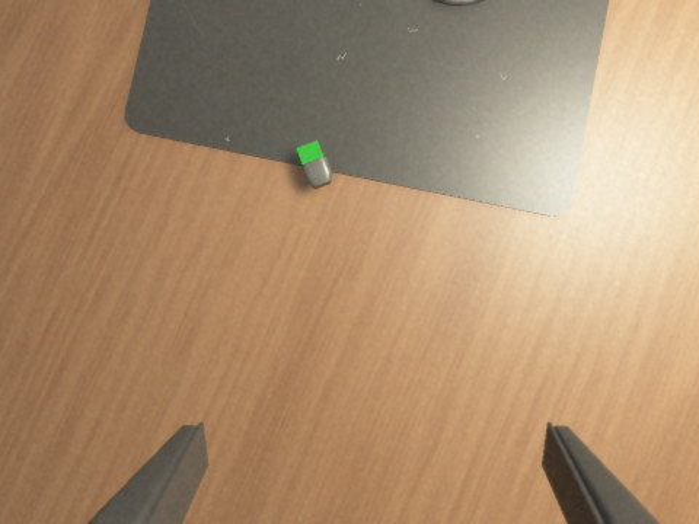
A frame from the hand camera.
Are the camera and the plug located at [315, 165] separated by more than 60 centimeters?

no

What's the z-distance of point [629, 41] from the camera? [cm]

38.8 centimeters

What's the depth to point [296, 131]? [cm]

39.7 centimeters

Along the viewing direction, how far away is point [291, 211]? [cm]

39.7 centimeters

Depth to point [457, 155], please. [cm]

39.0 centimeters

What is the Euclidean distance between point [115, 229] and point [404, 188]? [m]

0.224 meters

